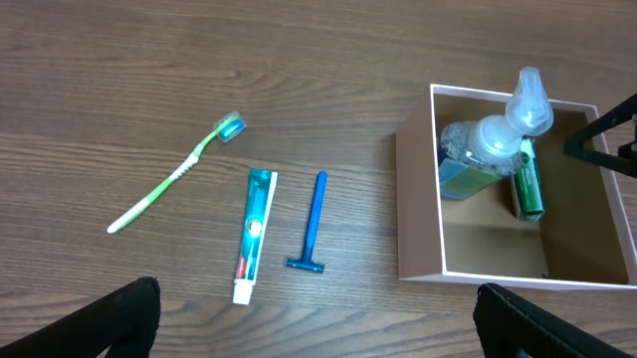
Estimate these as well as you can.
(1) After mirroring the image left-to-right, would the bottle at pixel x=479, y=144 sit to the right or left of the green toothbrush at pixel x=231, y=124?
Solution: left
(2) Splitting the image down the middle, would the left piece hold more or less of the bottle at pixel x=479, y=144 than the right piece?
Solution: less
